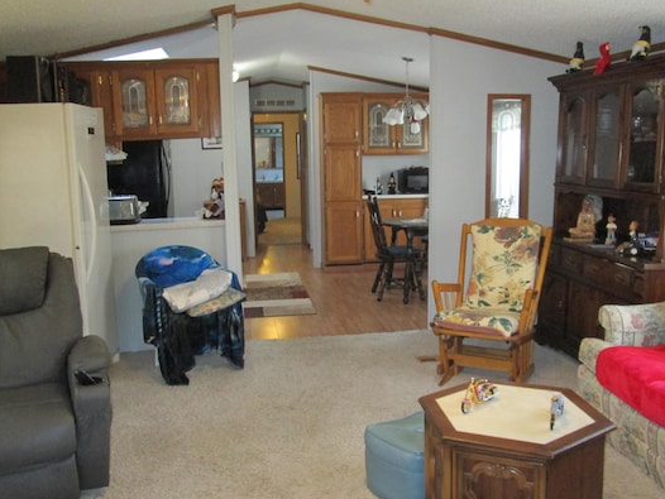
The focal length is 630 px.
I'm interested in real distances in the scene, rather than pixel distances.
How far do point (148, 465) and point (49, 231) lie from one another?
5.60 ft

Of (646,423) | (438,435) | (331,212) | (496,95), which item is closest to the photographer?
(438,435)

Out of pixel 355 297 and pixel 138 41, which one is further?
pixel 355 297

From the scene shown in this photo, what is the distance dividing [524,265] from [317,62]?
398cm

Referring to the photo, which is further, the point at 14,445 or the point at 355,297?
the point at 355,297

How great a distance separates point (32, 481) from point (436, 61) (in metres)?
3.90

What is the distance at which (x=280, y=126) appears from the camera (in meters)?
13.2

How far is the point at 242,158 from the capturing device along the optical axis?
339 inches

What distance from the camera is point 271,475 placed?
300 cm

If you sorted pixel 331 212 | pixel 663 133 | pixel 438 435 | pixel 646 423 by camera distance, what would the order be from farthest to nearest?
pixel 331 212
pixel 663 133
pixel 646 423
pixel 438 435

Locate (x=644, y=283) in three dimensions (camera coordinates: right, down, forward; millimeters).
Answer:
(1763, 193, 3567)

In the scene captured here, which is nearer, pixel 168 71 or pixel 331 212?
pixel 168 71

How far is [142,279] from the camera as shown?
14.3ft

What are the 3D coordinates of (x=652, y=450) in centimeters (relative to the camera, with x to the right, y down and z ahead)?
(143, 89, 283)

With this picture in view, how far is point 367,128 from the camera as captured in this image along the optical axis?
25.0ft

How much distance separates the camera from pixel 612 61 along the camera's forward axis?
14.4ft

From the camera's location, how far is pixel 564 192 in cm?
462

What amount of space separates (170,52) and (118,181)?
4.22ft

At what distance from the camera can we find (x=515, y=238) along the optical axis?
432 cm

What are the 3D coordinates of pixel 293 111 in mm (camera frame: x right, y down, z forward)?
(-561, -2006, 9201)

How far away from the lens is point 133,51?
5225 millimetres

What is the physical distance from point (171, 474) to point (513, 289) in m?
2.45

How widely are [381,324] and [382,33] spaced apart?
247 cm
